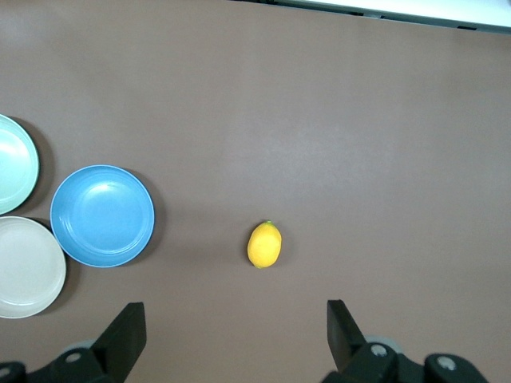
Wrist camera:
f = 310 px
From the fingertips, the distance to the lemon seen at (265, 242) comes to 15.7 inches.
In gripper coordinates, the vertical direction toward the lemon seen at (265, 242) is down.
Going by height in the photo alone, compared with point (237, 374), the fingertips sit higher.
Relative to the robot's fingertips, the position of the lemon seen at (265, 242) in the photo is higher.
